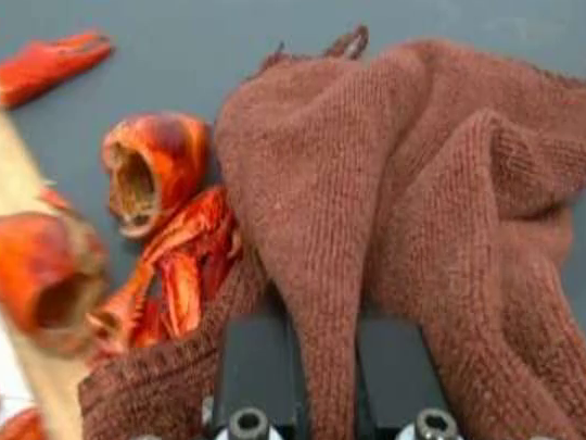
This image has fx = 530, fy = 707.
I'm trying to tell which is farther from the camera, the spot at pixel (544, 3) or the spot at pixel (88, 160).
The spot at pixel (544, 3) sits farther back.
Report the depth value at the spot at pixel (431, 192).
Close to 5.8 inches.
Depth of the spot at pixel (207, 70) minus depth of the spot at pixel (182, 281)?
Roughly 3.7 inches.
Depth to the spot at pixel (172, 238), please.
Looks like 6.4 inches.
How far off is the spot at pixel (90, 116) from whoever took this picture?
Maybe 8.6 inches.
